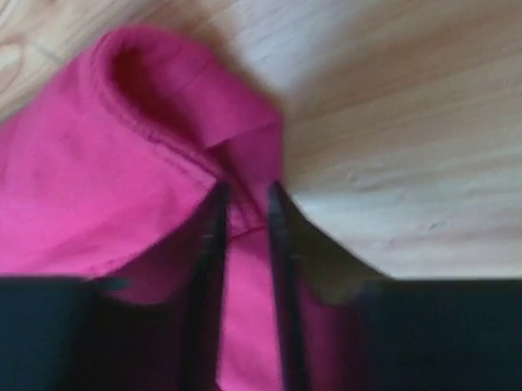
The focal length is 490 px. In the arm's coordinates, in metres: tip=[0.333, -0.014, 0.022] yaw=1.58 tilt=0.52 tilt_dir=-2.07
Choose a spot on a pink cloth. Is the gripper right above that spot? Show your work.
Pink cloth: at (122, 144)
Going straight down, the gripper lands at: (248, 195)
Error right in the image ≈ -0.039 m
Error up in the image ≈ 0.011 m
Image right, in the arm's axes = (cos(yaw), sin(yaw)) = (cos(1.58), sin(1.58)) = (-0.009, 1.000)
Image up, in the arm's axes = (-sin(yaw), cos(yaw)) = (-1.000, -0.009)
Move = error right · image right + error up · image up = -0.039 · (-0.009, 1.000) + 0.011 · (-1.000, -0.009) = (-0.011, -0.039) m
New position = tip + move = (0.333, -0.014) + (-0.011, -0.039) = (0.322, -0.053) m
Distance to move = √((-0.011)² + (-0.039)²) = 0.041 m
Lined up (within 0.02 m)? 0.041 ≥ 0.02, so no
